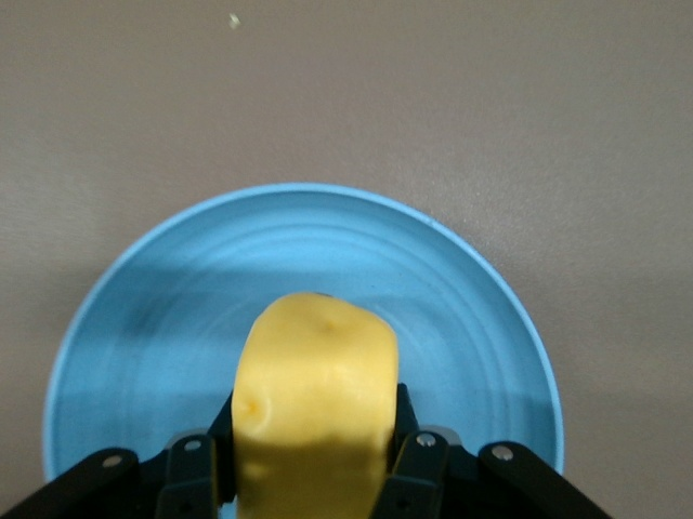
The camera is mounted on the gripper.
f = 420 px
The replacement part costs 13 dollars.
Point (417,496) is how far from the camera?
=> 8.9 cm
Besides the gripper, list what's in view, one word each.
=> potato, plate, table
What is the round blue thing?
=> a blue plate
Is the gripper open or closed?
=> closed on a yellow object
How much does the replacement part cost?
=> The replacement part costs 13 dollars.
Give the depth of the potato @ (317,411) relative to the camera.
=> 12.0 cm
